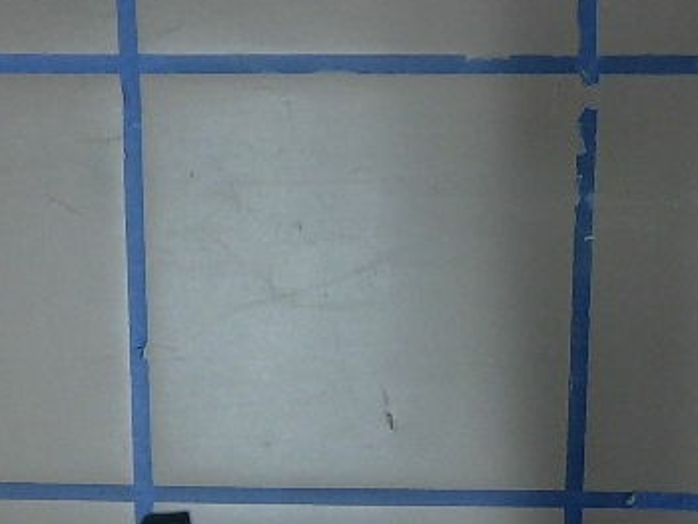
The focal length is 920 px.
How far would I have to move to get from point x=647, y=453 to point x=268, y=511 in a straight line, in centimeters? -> 21.4 centimeters.
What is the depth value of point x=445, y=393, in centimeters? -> 51.4 centimeters.
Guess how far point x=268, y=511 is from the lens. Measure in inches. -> 21.1 inches.
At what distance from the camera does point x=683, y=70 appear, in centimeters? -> 46.5 centimeters.
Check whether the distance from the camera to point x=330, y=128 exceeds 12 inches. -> Yep.
